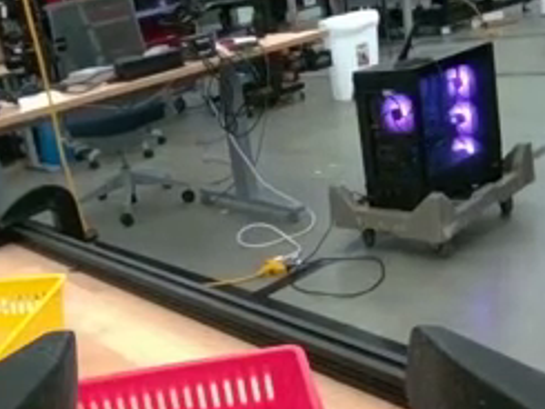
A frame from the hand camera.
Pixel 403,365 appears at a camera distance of 43.6 cm.
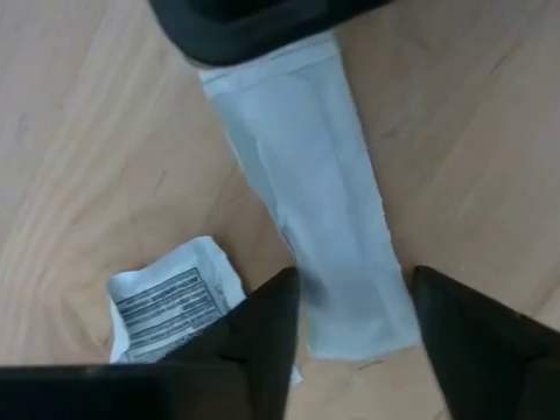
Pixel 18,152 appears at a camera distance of 10.6 cm.
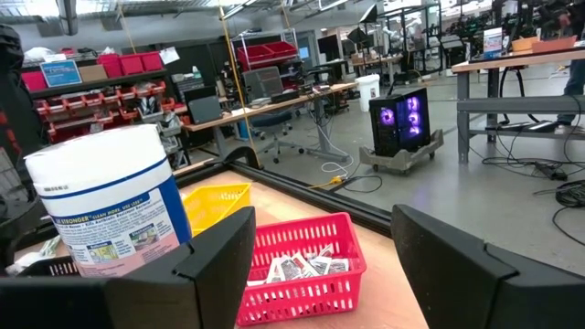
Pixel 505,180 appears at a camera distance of 204.8 cm.
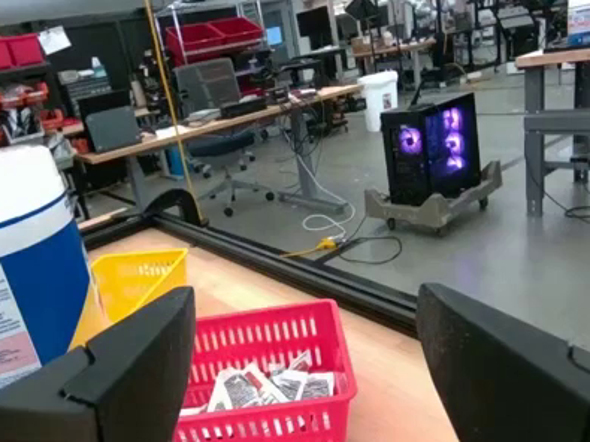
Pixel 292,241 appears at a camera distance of 274.1 cm.
